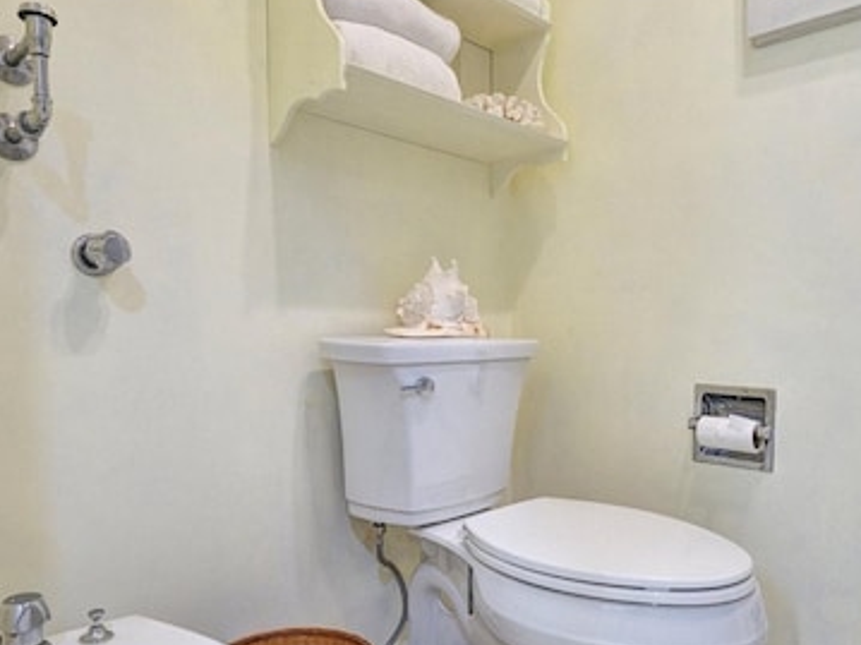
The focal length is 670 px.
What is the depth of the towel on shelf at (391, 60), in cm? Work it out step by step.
Endpoints: (340, 40), (458, 81)
Real size: about 21.8 cm
Size in the image = sqrt((458 - 340)^2 + (81 - 40)^2) = 125 px
Distance from the camera = focal length * real size / size in the image = 670 * 21.8 / 125 = 116.8 cm
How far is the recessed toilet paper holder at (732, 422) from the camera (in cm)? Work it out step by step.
Endpoints: (732, 385), (732, 467)
Real size: about 15.8 cm
Size in the image = 467 - 385 = 82 px
Distance from the camera = focal length * real size / size in the image = 670 * 15.8 / 82 = 129.1 cm
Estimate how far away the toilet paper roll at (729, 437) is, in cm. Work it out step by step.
Endpoints: (693, 428), (764, 438)
Real size: about 13.2 cm
Size in the image = sqrt((764 - 693)^2 + (438 - 428)^2) = 72 px
Distance from the camera = focal length * real size / size in the image = 670 * 13.2 / 72 = 122.8 cm
